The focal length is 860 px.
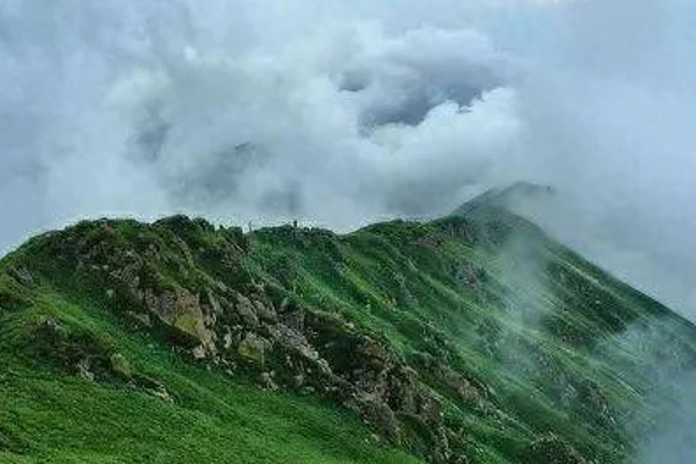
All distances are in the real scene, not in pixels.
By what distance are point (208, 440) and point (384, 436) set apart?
2838 cm

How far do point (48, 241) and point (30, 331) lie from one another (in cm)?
1955

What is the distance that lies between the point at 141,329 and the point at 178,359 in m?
3.98

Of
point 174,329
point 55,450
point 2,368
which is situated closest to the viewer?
point 55,450

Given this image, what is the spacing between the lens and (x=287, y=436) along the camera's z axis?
6050 cm

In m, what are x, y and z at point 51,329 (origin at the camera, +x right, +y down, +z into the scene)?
(-18.56, 6.13, 52.85)

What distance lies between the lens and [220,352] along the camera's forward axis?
70.0 m

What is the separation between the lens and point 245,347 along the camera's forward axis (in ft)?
237

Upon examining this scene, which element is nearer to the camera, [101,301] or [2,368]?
[2,368]

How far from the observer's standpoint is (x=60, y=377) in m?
49.3

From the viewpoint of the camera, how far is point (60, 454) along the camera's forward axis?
3827 cm

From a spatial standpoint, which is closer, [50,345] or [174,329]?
[50,345]

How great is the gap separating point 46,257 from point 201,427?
25.2 metres

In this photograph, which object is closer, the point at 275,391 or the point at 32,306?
the point at 32,306

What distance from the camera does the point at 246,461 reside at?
4854cm

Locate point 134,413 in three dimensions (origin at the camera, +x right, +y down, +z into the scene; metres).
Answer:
(-12.22, 10.42, 48.27)

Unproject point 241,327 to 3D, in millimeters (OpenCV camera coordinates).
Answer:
(-9374, 8457, 74741)

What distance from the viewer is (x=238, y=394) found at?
212 feet

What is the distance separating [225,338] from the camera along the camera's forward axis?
7188 centimetres

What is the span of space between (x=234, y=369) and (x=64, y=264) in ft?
53.2

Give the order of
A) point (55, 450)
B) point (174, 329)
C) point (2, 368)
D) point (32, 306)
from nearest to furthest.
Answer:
point (55, 450), point (2, 368), point (32, 306), point (174, 329)

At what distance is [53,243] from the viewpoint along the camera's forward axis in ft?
229

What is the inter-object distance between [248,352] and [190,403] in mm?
16232
